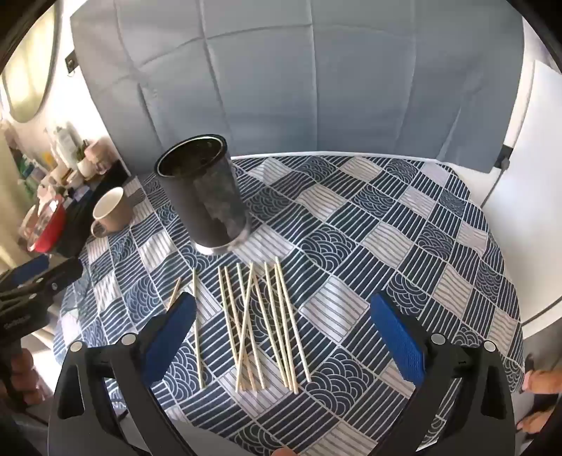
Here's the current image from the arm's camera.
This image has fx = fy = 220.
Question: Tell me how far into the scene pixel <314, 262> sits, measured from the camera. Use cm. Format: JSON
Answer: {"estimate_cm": 32.8}

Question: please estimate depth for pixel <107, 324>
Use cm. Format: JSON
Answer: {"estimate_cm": 27.3}

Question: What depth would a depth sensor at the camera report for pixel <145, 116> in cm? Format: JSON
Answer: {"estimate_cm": 41.0}

